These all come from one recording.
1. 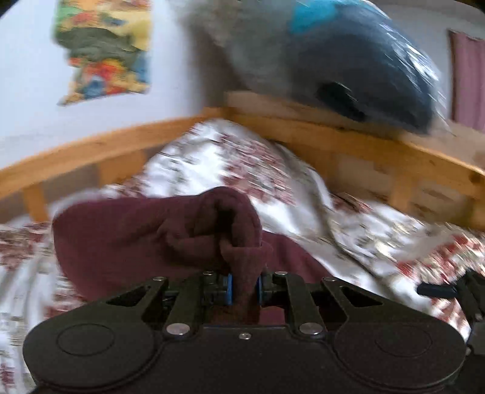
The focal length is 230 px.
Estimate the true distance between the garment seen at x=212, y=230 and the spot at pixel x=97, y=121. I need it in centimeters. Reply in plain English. The garment seen at x=212, y=230 and the spot at pixel x=97, y=121 sit about 48.3 cm from each other.
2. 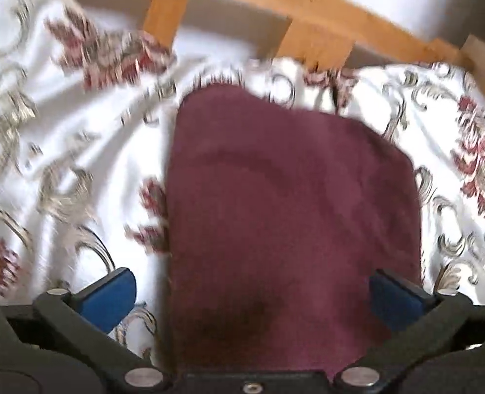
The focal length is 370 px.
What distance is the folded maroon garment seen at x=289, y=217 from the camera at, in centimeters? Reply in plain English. In this image, the depth of the folded maroon garment seen at x=289, y=217 is roughly 26.9 cm.
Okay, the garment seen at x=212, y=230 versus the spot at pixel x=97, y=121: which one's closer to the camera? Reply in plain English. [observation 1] Of the garment seen at x=212, y=230 and the spot at pixel x=97, y=121, the camera is closer to the garment seen at x=212, y=230.
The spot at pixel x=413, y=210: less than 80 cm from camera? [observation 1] Yes
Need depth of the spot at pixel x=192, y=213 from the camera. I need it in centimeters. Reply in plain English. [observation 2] The camera is separated from the spot at pixel x=192, y=213 by 26.5 cm.
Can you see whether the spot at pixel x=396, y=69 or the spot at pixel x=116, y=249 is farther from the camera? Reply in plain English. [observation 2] Depth comparison of the spot at pixel x=396, y=69 and the spot at pixel x=116, y=249: the farther is the spot at pixel x=396, y=69.
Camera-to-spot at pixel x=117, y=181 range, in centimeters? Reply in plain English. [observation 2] Along the camera's viewing axis, the spot at pixel x=117, y=181 is 28.3 cm out.
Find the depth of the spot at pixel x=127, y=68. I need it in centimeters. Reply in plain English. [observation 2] Relative to the camera, the spot at pixel x=127, y=68 sits at a depth of 35.5 cm.
